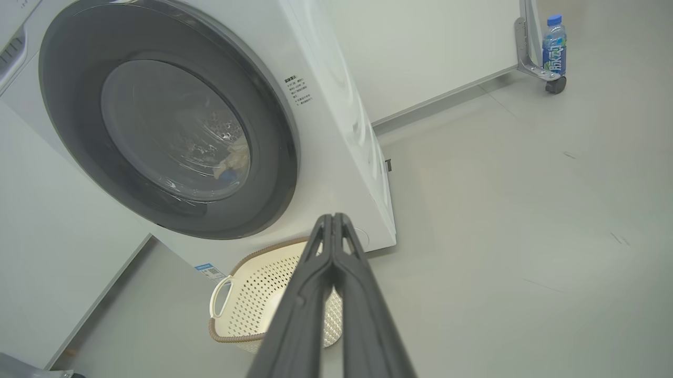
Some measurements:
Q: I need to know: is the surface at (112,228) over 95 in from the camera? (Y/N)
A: N.
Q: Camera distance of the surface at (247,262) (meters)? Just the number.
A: 0.635
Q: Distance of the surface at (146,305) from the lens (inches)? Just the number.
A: 37.9
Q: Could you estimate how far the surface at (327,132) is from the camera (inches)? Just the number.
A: 17.1
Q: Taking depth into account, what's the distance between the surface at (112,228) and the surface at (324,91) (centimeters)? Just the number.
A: 129.6
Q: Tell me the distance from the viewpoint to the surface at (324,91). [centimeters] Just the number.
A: 39.9
